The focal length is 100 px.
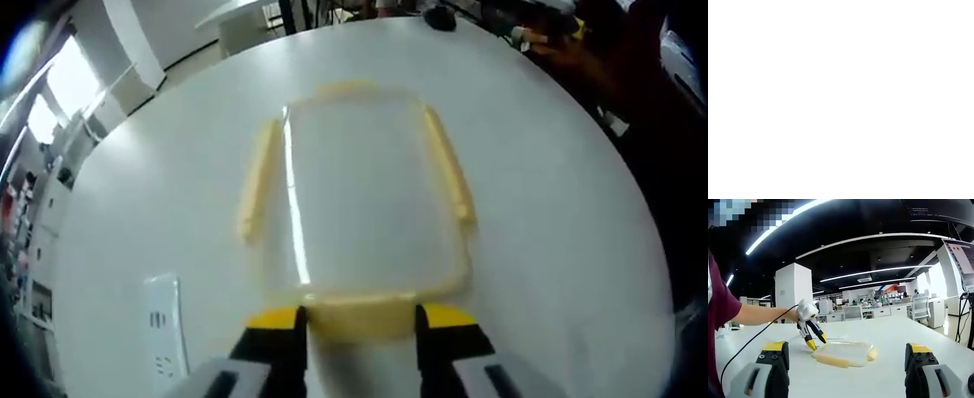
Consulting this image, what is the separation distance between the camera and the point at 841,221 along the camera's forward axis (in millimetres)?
2048

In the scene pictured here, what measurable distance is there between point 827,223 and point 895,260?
3544 millimetres

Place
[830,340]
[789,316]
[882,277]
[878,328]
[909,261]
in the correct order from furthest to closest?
[882,277], [909,261], [878,328], [830,340], [789,316]

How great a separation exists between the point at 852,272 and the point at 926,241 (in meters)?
3.77

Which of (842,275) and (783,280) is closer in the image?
(783,280)

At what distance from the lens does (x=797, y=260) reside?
338.4 centimetres

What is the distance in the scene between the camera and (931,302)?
77.31 inches

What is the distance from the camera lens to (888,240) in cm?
275.6

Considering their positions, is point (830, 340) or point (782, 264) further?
point (782, 264)

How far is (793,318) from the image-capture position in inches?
16.07

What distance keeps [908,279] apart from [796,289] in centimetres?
585.6

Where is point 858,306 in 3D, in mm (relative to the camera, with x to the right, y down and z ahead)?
(409, 182, 2362)

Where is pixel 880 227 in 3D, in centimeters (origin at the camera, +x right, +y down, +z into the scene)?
(104.9, -196.4, 220.6)

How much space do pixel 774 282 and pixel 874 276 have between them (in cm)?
510.1

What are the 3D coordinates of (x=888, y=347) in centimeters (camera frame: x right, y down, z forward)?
(17.2, 17.7, 31.9)

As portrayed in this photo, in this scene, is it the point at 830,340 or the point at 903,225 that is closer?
the point at 830,340

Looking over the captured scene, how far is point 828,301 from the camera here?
285.5 cm

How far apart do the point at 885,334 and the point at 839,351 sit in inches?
10.09

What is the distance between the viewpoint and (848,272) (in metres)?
5.08

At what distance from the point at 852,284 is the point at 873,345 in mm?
5259

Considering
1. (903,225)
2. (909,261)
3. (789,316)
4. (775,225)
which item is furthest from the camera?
(909,261)

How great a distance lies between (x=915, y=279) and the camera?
515.3 cm

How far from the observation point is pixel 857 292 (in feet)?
18.84
